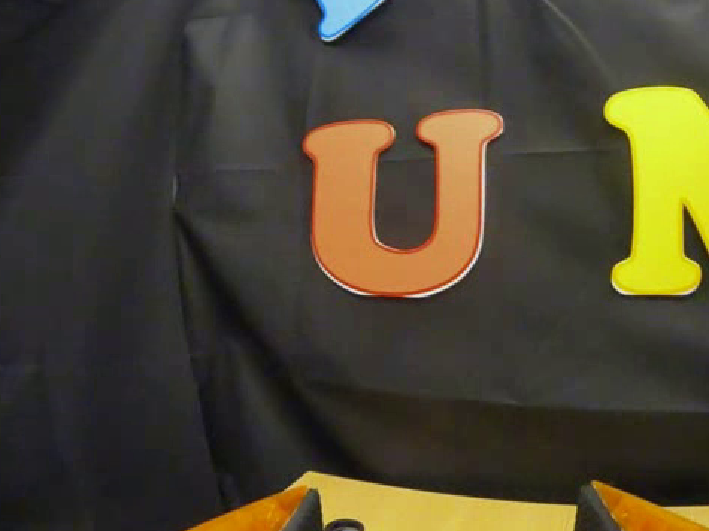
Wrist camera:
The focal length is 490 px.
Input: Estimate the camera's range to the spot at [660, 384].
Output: Approximately 47.6 centimeters.
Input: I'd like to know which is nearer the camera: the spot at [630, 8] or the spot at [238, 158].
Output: The spot at [630, 8] is closest.
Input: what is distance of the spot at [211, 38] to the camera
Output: Looks like 73.7 centimeters.
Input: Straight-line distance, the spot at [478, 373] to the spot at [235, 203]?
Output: Looks like 46.3 centimeters.
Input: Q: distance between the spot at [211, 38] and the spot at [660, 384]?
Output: roughly 92.5 centimeters
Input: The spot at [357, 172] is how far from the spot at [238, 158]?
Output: Somewhere around 21.3 centimeters.
